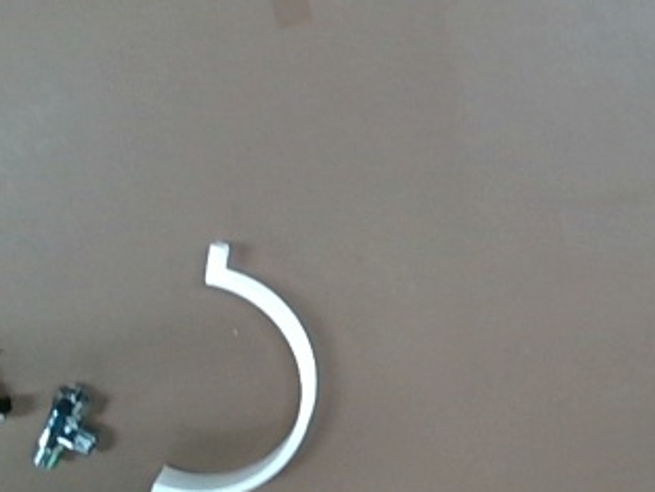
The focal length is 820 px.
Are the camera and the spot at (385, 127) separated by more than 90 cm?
No
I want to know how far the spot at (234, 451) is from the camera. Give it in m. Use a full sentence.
The depth of the spot at (234, 451) is 0.577 m.
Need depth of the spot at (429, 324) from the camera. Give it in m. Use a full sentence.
The spot at (429, 324) sits 0.551 m from the camera.
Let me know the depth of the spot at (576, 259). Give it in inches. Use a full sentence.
The spot at (576, 259) sits 21.1 in from the camera.
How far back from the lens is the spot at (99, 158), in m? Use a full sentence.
Looking through the camera, the spot at (99, 158) is about 0.561 m away.
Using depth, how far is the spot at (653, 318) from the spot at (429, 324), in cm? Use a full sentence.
The Euclidean distance from the spot at (653, 318) to the spot at (429, 324) measures 15.1 cm.
